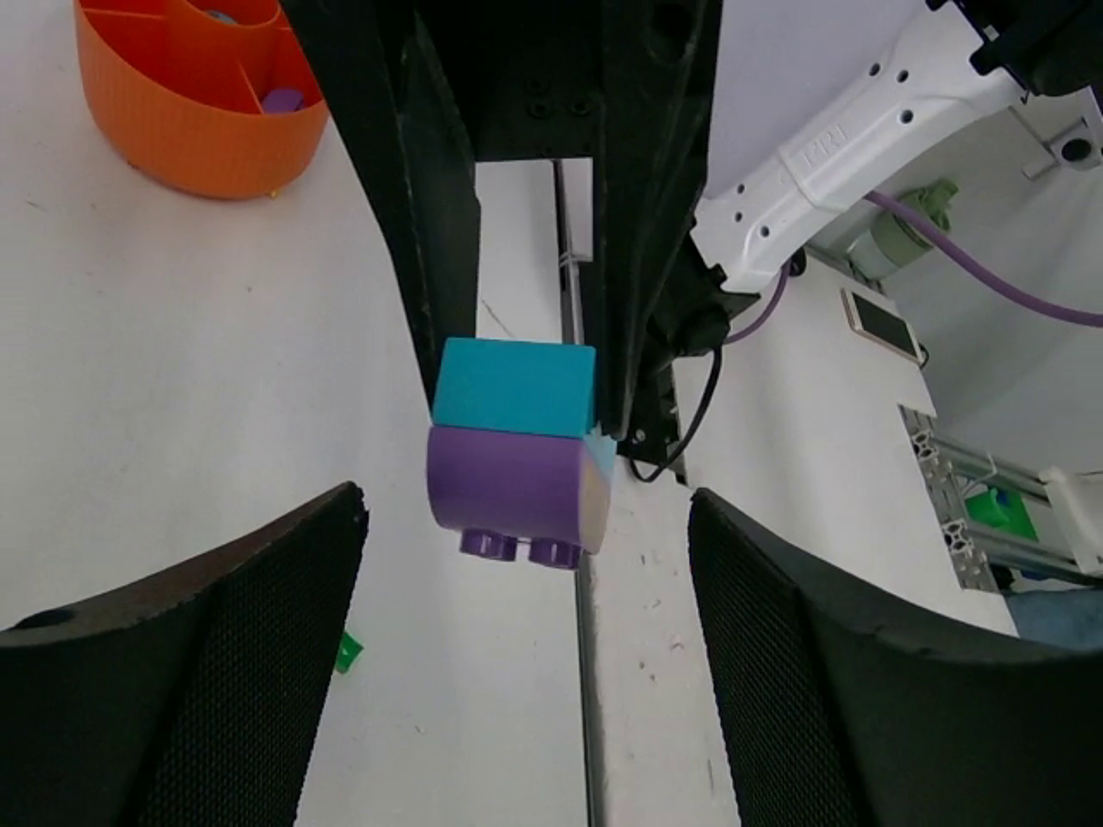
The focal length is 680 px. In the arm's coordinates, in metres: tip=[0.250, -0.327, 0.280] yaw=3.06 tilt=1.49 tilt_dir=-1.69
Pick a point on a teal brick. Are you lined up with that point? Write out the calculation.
Teal brick: at (514, 385)
Spot straight below the gripper: (522, 497)
Gap right in the image ≈ -0.014 m
Gap up in the image ≈ 0.011 m
Image right, in the arm's axes = (cos(yaw), sin(yaw)) = (cos(3.06), sin(3.06)) = (-0.997, 0.082)
Image up, in the arm's axes = (-sin(yaw), cos(yaw)) = (-0.082, -0.997)
Move = gap right * image right + gap up * image up = -0.014 * (-0.997, 0.082) + 0.011 * (-0.082, -0.997) = (0.013, -0.012) m
New position = tip + move = (0.250, -0.327) + (0.013, -0.012) = (0.263, -0.339) m
Distance to move = sqrt(0.013^2 + (-0.012)^2) = 0.018 m
Lined up (within 0.02 m)? 0.018 < 0.02, so yes
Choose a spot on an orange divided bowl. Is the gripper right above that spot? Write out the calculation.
Orange divided bowl: at (199, 85)
Spot straight below the gripper: (522, 497)
Gap right in the image ≈ -0.143 m
Gap up in the image ≈ 0.329 m
Image right, in the arm's axes = (cos(yaw), sin(yaw)) = (cos(3.06), sin(3.06)) = (-0.997, 0.082)
Image up, in the arm's axes = (-sin(yaw), cos(yaw)) = (-0.082, -0.997)
Move = gap right * image right + gap up * image up = -0.143 * (-0.997, 0.082) + 0.329 * (-0.082, -0.997) = (0.116, -0.340) m
New position = tip + move = (0.250, -0.327) + (0.116, -0.340) = (0.366, -0.667) m
Distance to move = sqrt(0.116^2 + (-0.340)^2) = 0.359 m
Lined up (within 0.02 m)? 0.359 >= 0.02, so no
